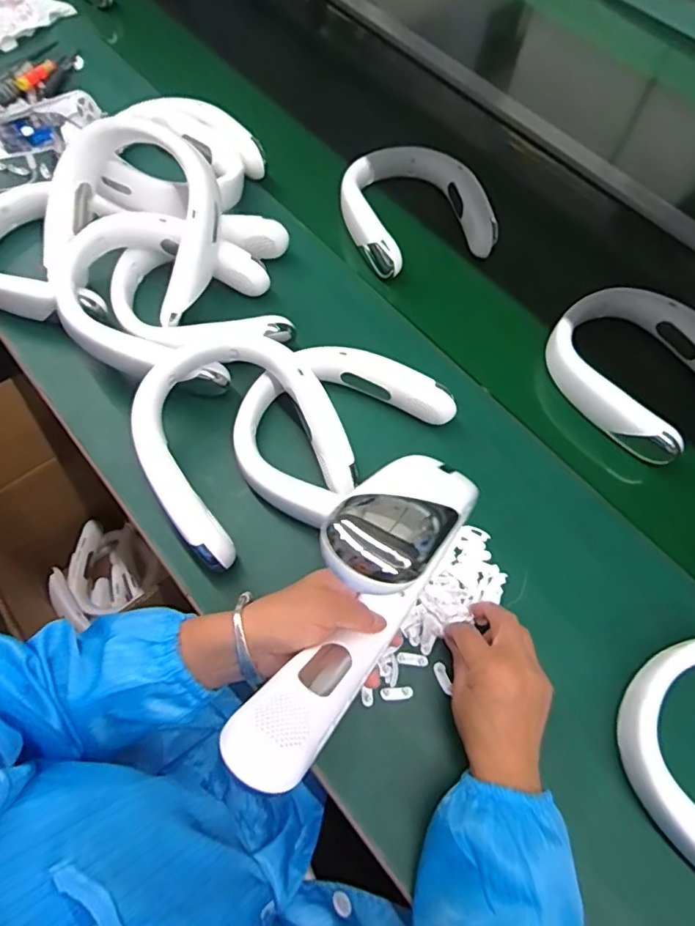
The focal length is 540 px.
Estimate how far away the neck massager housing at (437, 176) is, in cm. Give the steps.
Edge pixels: (340, 212), (493, 212)
Actual size ≈ 21.5 cm
Apparent size = 493 - 340 = 153 px
Depth = focal length × actual size / apparent size = 540 × 21.5 / 153 = 75.9 cm
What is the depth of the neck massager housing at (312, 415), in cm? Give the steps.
Edge pixels: (132, 399), (236, 559)
Actual size ≈ 18.8 cm
Apparent size = √((236 - 132)² + (559 - 399)²) = 191 px
Depth = focal length × actual size / apparent size = 540 × 18.8 / 191 = 53.2 cm
